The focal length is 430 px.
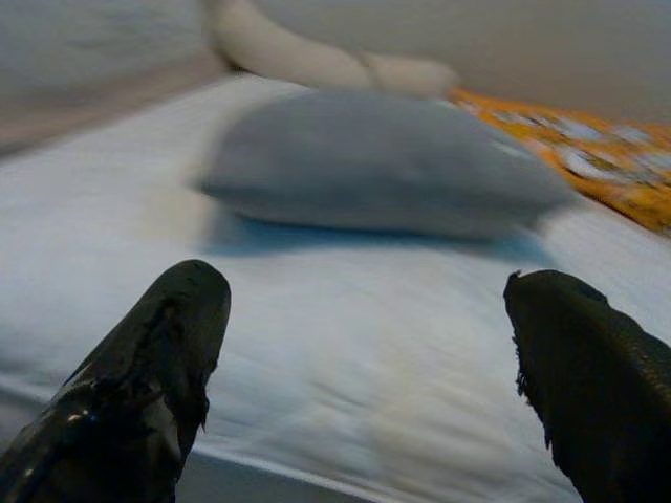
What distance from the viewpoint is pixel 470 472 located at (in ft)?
1.069

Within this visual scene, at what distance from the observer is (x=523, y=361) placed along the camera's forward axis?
0.319 feet

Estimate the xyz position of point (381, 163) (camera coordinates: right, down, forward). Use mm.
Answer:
(46, -85, 433)

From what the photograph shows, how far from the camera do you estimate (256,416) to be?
33.8cm

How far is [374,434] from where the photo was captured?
33.5 cm

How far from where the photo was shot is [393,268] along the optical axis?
484mm

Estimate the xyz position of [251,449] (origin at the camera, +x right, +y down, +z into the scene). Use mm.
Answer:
(-64, 154, 329)

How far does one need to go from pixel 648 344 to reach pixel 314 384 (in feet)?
1.013

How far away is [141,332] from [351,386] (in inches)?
12.05

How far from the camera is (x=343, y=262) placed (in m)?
0.478

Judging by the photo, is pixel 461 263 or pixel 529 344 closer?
pixel 529 344

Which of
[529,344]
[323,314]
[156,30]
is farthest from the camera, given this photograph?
[156,30]

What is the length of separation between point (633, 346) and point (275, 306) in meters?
0.358

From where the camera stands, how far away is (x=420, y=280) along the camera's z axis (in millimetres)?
471

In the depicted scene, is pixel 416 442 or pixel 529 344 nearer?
pixel 529 344

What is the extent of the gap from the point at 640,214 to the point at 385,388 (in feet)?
1.883

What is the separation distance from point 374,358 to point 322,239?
0.178 meters

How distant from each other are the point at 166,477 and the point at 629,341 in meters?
0.075

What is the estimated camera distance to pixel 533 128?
109.9 cm

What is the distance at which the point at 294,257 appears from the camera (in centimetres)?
47.2

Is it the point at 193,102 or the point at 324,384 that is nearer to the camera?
the point at 324,384

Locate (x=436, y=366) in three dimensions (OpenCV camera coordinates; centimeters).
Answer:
(8.8, 10.2, 37.3)

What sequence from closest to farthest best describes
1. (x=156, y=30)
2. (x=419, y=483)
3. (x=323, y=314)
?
(x=419, y=483), (x=323, y=314), (x=156, y=30)
